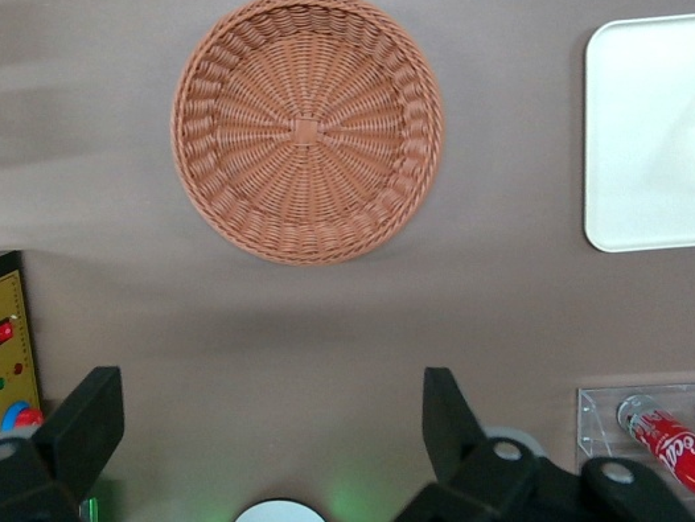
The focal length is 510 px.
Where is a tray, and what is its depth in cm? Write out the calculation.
Location: (648, 124)
Endpoints: (658, 17), (658, 249)
Span in the image = 249 - 17 = 232 px
Actual span ≈ 26.6 cm
Distance from the camera = focal length × actual span / span in the image = 510 × 26.6 / 232 = 58.5 cm
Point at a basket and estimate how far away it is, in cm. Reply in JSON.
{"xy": [307, 127], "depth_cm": 59.0}
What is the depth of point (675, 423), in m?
0.60
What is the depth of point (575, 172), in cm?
60.1
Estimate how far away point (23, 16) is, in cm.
58.9
